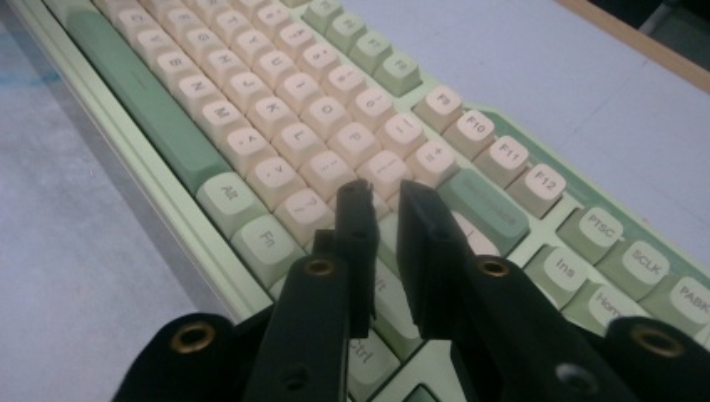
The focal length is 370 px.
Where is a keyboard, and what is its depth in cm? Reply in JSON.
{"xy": [257, 103], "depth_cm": 16.0}
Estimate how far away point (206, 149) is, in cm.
14.1
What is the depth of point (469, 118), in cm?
16.3
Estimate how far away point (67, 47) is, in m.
0.167
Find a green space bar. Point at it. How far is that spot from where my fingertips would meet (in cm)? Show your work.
Where the fingertips would meet: at (383, 222), depth ≈ 11.2 cm
Green space bar: at (188, 153), depth ≈ 13.9 cm
Forward = object depth - fingertip depth = 13.9 - 11.2 = 2.7 cm
Right of the fingertips ≈ -7.2 cm
Down from the fingertips ≈ -2.5 cm
Total distance = sqrt(forward^2 + right^2 + down^2) = sqrt(2.7^2 + (-7.2)^2 + (-2.5)^2) = 8.1 cm
